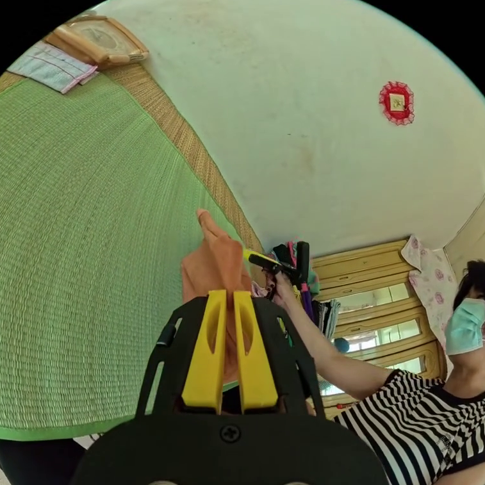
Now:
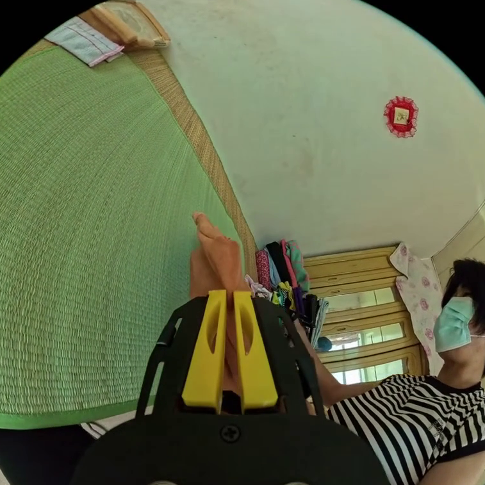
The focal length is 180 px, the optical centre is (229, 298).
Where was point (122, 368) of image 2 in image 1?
[110, 387]
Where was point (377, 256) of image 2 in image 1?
[388, 251]
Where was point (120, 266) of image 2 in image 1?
[105, 289]
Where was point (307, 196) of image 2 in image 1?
[310, 195]
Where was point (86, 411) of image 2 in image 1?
[76, 427]
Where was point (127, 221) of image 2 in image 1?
[111, 244]
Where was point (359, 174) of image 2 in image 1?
[362, 167]
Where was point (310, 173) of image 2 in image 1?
[310, 170]
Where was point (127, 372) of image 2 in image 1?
[116, 391]
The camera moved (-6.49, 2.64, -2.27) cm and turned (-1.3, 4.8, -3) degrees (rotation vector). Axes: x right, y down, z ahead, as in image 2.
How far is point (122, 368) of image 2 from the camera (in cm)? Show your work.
Same point in image 1: (110, 387)
Lens distortion: too large to triangulate
Depth ≈ 29.1 cm
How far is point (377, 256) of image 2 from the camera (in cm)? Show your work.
Same point in image 1: (388, 251)
Lens distortion: too large to triangulate
Depth ≈ 218.4 cm
